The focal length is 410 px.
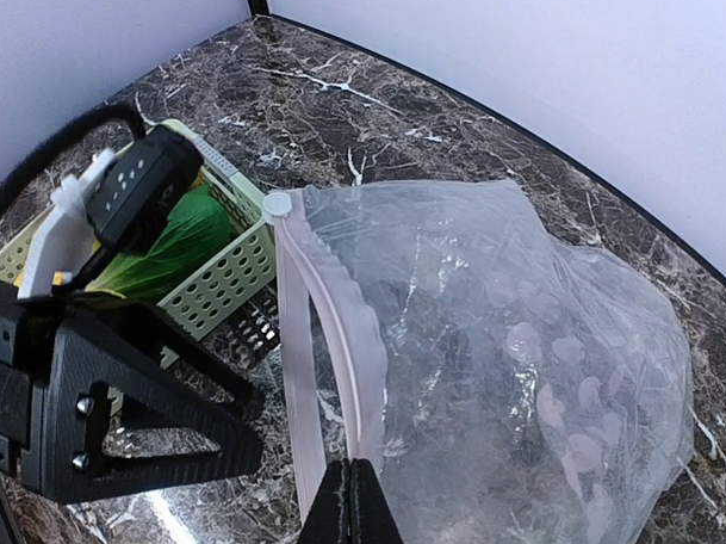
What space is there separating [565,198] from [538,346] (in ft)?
0.581

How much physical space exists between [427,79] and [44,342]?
1.773ft

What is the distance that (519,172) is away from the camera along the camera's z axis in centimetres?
41.8

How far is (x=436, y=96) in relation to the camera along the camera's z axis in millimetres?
495

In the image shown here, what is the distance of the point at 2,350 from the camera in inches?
3.77

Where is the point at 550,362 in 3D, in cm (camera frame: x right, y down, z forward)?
(15.4, 7.4, 30.6)

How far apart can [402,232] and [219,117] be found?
0.314 m

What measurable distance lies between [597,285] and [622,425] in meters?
0.130

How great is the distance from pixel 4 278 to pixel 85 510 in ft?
0.825

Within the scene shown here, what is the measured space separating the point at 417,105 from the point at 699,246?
38.7 cm

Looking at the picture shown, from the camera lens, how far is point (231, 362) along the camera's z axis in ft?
1.075

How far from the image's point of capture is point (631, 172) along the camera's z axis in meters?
0.391

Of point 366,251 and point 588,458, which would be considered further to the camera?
point 366,251

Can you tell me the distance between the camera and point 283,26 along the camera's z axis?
0.641 metres

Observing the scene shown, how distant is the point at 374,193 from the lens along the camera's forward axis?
40.1 cm

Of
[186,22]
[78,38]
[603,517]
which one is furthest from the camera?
[186,22]

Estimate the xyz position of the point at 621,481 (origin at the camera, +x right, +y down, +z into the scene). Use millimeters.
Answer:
(207, 166, 252)

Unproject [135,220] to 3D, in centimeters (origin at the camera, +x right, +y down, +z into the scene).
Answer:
(-9.2, -2.1, 14.7)

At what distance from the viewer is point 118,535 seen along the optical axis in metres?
0.248

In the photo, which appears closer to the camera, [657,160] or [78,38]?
[657,160]

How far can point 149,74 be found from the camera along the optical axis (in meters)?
0.605

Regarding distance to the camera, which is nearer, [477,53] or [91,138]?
[477,53]

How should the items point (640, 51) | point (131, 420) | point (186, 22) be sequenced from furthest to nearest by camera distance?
point (186, 22), point (640, 51), point (131, 420)
